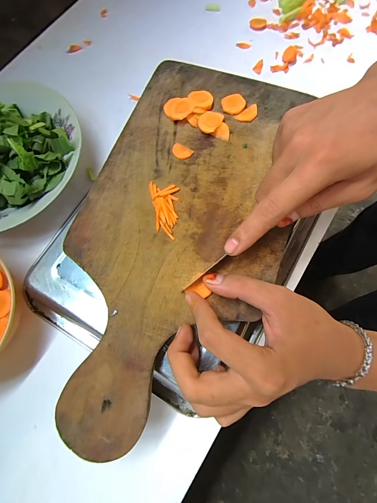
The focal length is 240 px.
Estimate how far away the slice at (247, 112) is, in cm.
25.3
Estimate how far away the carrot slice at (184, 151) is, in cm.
24.3
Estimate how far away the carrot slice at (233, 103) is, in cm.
25.6
